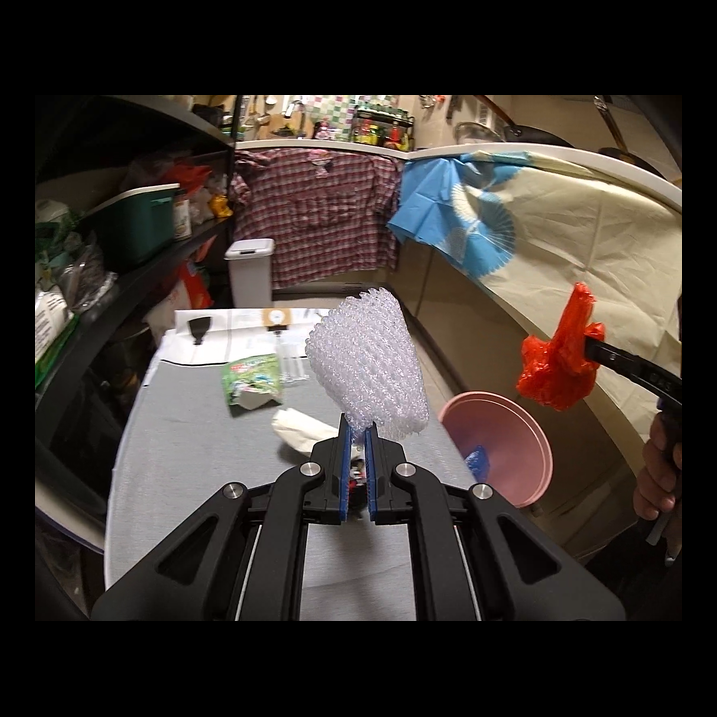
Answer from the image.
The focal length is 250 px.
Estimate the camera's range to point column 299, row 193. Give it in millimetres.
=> Around 900 millimeters.
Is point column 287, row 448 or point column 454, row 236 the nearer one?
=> Point column 287, row 448.
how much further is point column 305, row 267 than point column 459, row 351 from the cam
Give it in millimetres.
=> Around 366 millimeters.
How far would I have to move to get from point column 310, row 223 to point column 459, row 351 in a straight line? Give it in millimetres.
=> Around 845 millimeters.
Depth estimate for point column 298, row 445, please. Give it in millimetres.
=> Around 247 millimeters.
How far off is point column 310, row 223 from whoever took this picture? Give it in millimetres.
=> Around 1006 millimeters.
